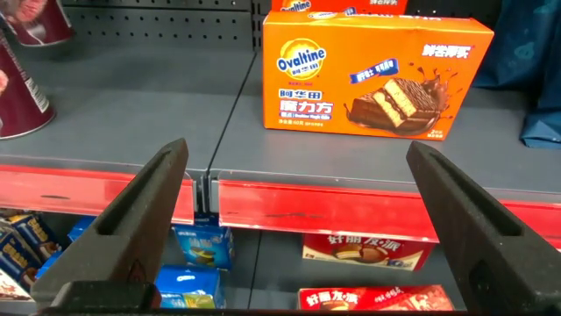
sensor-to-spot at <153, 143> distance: 27.2 centimeters.
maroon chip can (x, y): <17, 88>
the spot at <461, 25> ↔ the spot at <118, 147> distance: 31.2 centimeters.
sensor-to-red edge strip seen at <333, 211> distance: 24.0 centimeters.
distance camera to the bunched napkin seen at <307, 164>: No bunched napkin in this image.
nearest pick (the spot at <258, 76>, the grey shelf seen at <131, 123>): The grey shelf seen at <131, 123>.
